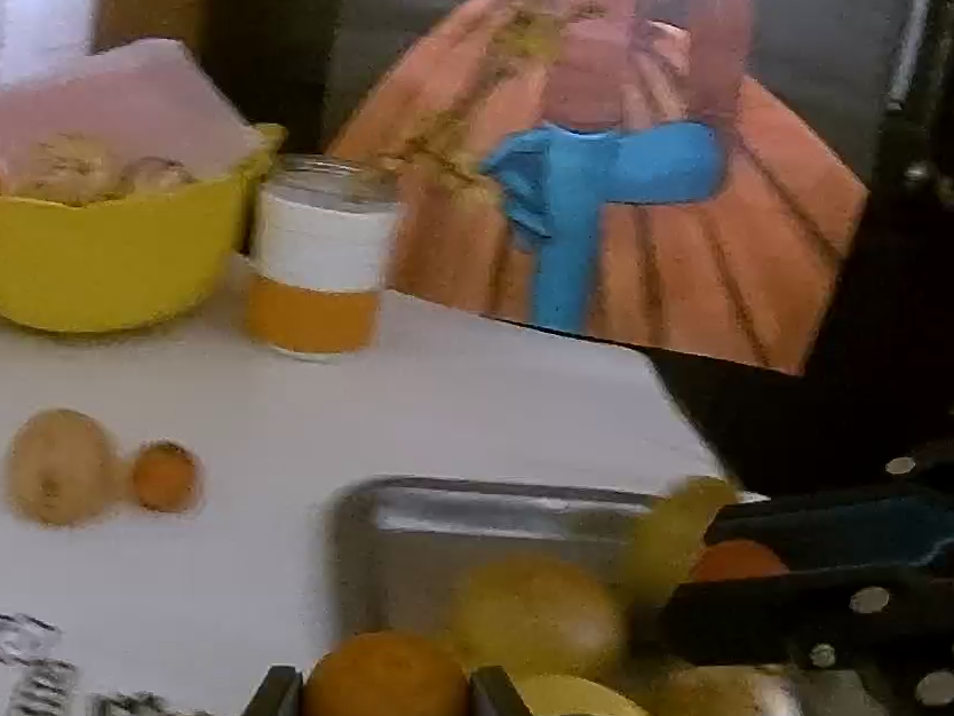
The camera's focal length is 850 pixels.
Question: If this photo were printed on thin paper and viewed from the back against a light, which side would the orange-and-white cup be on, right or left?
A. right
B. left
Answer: A. right

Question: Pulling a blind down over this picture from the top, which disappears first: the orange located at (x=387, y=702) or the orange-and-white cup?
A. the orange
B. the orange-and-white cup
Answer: B. the orange-and-white cup

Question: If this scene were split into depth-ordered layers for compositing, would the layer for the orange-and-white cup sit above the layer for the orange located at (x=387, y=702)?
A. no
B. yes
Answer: A. no

